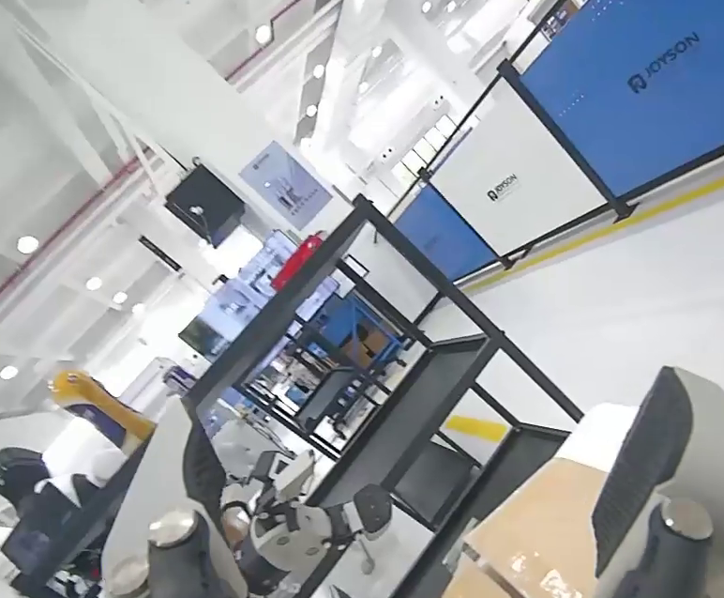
Q: Estimate depth: the spot at pixel (587, 134). Use m. Answer in a sentence.
A: The distance between the lens and the spot at pixel (587, 134) is 2.60 m.
Q: Estimate depth: the spot at pixel (617, 281). Use m. Answer in a sentence.
A: The distance between the lens and the spot at pixel (617, 281) is 2.17 m.
Q: Estimate depth: the spot at pixel (611, 285). Use m. Answer in a sentence.
A: The distance between the lens and the spot at pixel (611, 285) is 2.19 m.
Q: Estimate depth: the spot at pixel (168, 464). Use m. Answer in a sentence.
A: The distance between the lens and the spot at pixel (168, 464) is 0.10 m.
